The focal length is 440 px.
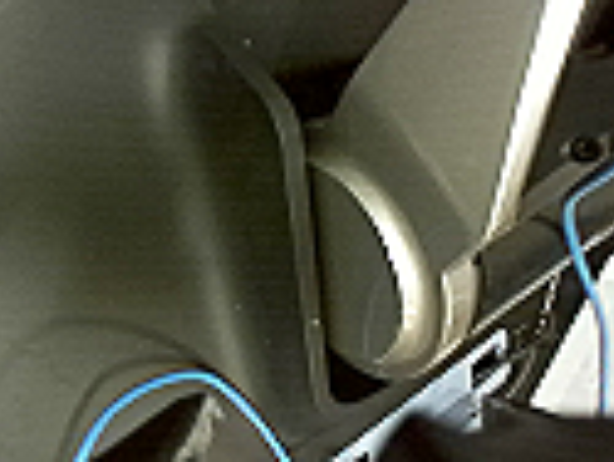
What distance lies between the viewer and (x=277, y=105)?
167mm

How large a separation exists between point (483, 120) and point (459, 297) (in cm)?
6.4

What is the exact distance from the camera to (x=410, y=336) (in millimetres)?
178

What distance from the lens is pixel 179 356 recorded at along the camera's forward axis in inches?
8.05

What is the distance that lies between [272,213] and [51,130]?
90mm

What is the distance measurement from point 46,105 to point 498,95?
0.15m

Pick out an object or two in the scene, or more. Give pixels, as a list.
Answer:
- blue cable (577, 233)

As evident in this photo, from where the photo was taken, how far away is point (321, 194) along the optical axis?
18.3cm

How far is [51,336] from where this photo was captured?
16.8 centimetres

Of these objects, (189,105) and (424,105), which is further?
(189,105)

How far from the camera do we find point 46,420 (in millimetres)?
172

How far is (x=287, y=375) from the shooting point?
0.23m

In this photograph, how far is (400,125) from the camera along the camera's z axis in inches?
6.15

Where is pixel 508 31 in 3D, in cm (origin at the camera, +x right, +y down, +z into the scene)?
(5.5, -5.5, 12.8)

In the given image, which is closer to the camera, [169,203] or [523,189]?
[523,189]

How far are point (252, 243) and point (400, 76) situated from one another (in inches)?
3.59

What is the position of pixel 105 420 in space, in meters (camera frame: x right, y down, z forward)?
(-0.077, 0.073, 0.161)
